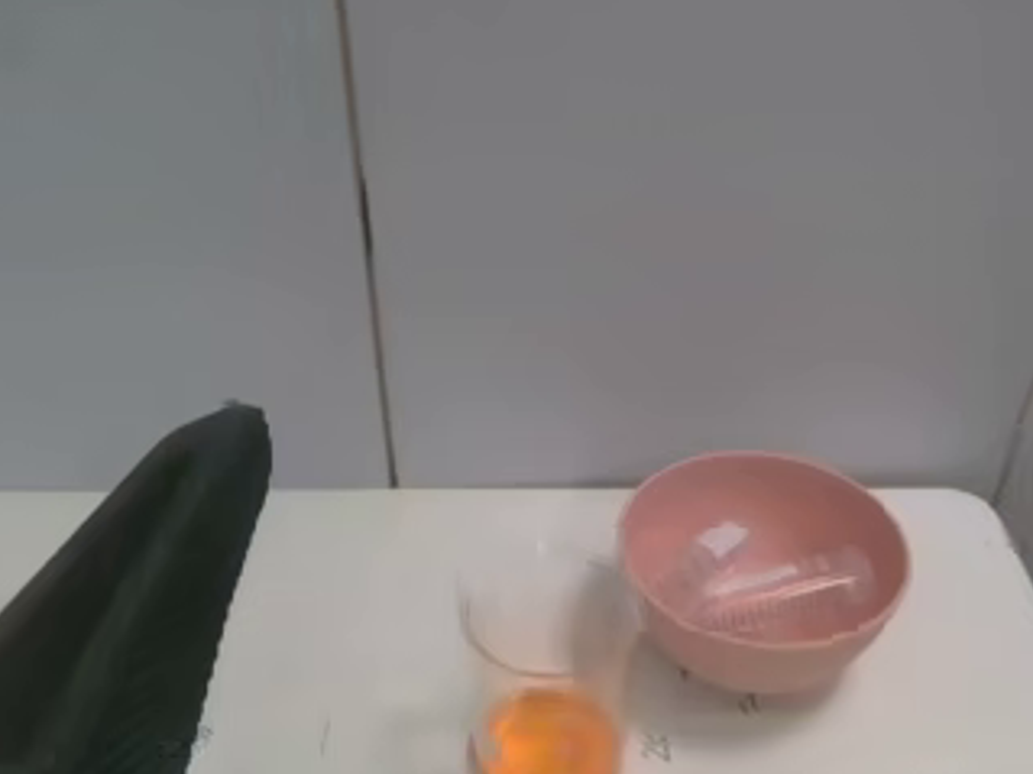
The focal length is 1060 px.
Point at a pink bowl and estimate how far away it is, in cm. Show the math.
Position in the image: (807, 516)
Endpoints: (626, 573), (908, 573)
Apparent size = 908 − 626 = 282 px
Real size ≈ 14.4 cm
Depth = focal length × real size ÷ apparent size = 1060 × 14.4 ÷ 282 = 54.1 cm
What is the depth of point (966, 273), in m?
0.60
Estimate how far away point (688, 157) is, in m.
0.54
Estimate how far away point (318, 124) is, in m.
0.53
